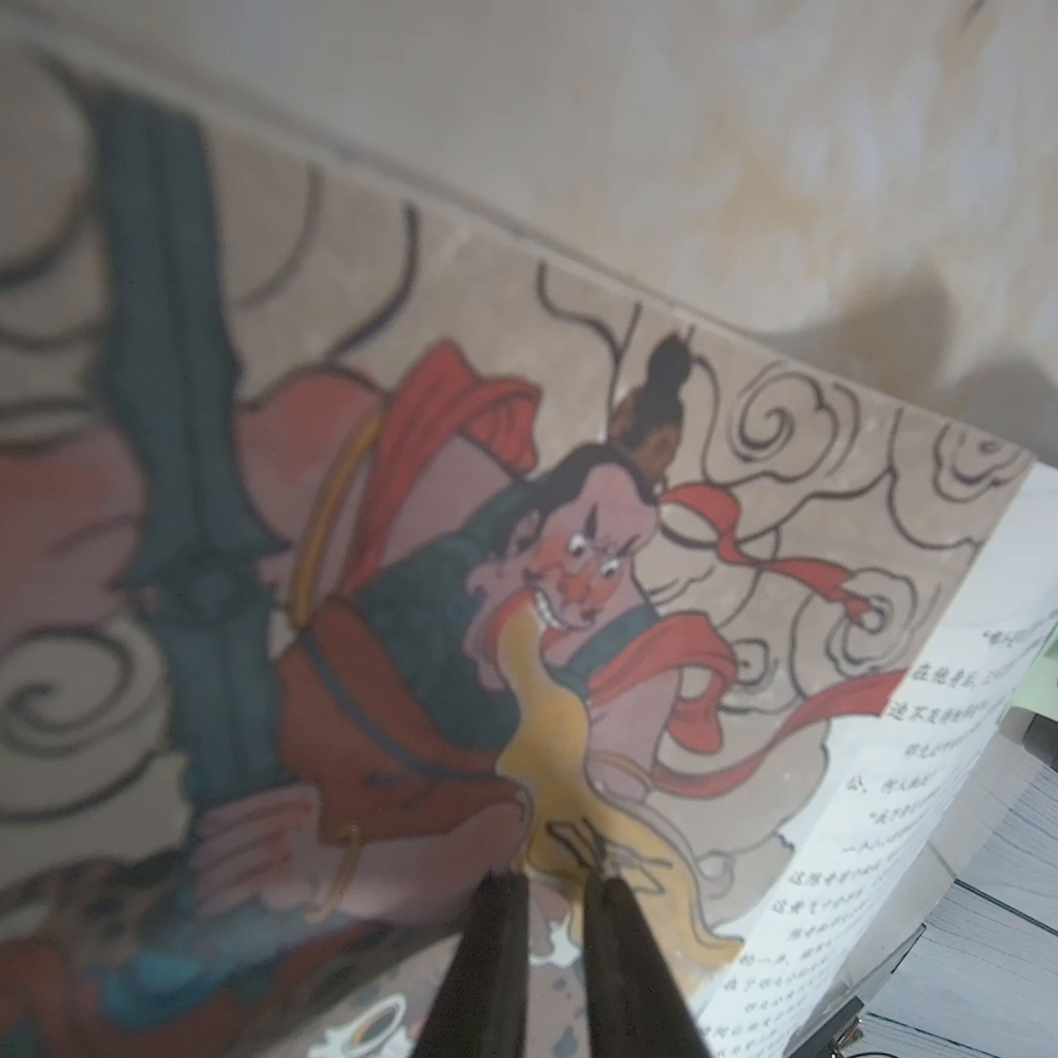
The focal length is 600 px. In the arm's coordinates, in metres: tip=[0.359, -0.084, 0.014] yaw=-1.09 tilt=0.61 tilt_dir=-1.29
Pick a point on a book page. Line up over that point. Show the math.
Book page: pixel (806, 951)
Going straight down, the gripper lands at: (531, 881)
Error right in the picture: about 0.072 m
Error up in the picture: about -0.074 m
Picture right, in the arm's axes = (cos(yaw), sin(yaw)) = (cos(-1.09), sin(-1.09)) = (0.462, -0.887)
Picture up, in the arm's axes = (-sin(yaw), cos(yaw)) = (0.887, 0.462)
Move = error right * picture right + error up * picture up = 0.072 * (0.462, -0.887) + (-0.074) * (0.887, 0.462) = (-0.032, -0.098) m
Goal = tip + move = (0.359, -0.084) + (-0.032, -0.098) = (0.327, -0.182) m
Length of the move = sqrt((-0.032)^2 + (-0.098)^2) = 0.103 m
Lined up before moving (within 0.02 m)? 0.103 >= 0.02, so no
